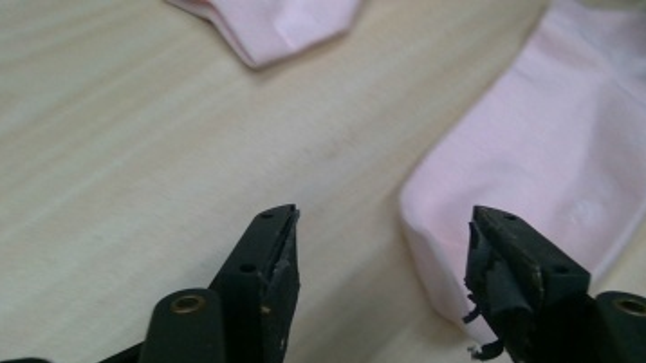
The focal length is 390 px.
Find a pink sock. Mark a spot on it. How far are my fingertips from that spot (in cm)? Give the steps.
Where the fingertips would meet: pixel (383, 243), depth ≈ 11.4 cm
Pink sock: pixel (562, 152), depth ≈ 16.0 cm
Forward = object depth − fingertip depth = 16.0 − 11.4 = 4.6 cm
Right of the fingertips ≈ 7.7 cm
Down from the fingertips ≈ -3.4 cm
Total distance = √(forward² + right² + down²) = √(4.6² + 7.7² + (-3.4)²) = 9.6 cm
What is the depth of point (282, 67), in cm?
16.2
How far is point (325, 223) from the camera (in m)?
0.140
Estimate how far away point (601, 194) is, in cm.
15.6
